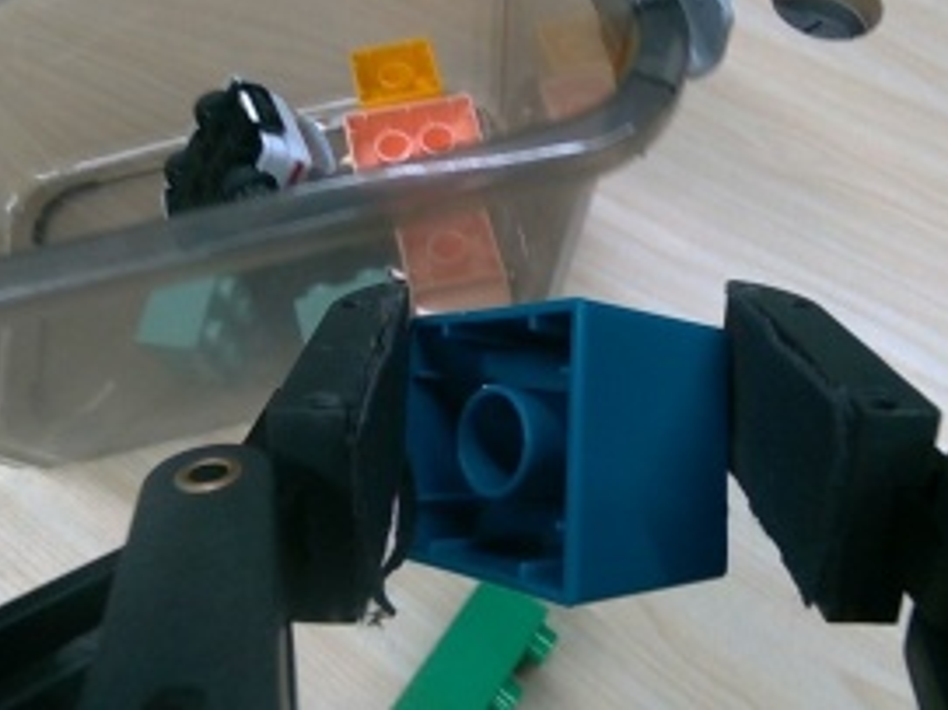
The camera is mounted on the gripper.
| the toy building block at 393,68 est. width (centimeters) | 3 |
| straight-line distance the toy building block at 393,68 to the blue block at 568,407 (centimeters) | 23 |
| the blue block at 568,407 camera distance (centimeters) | 9 |
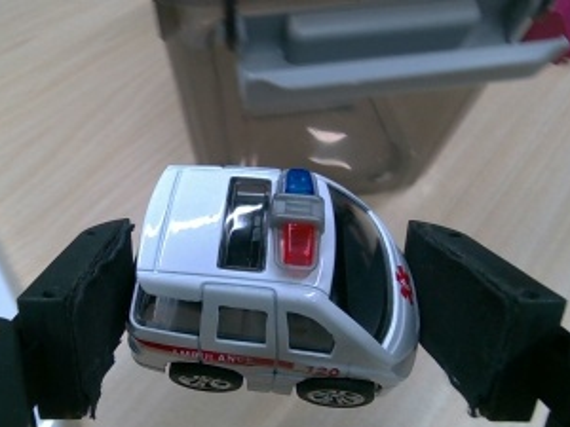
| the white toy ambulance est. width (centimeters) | 6 |
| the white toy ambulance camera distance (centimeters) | 8 |
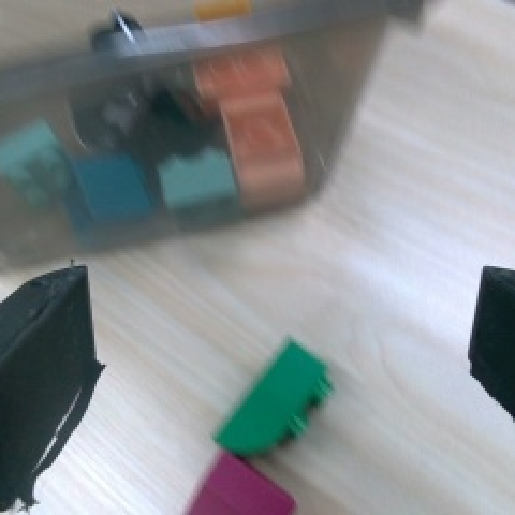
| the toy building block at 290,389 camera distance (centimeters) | 17 |
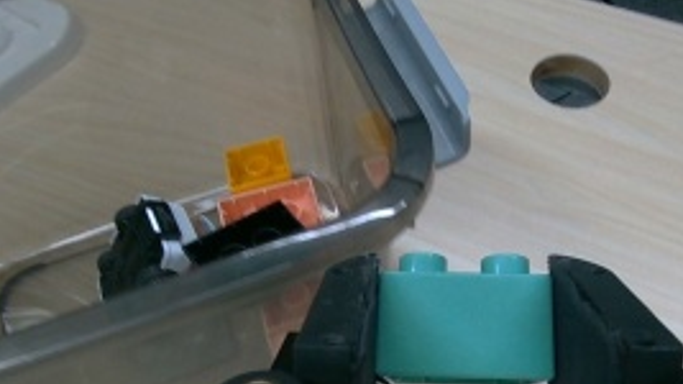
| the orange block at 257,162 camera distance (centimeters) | 29 |
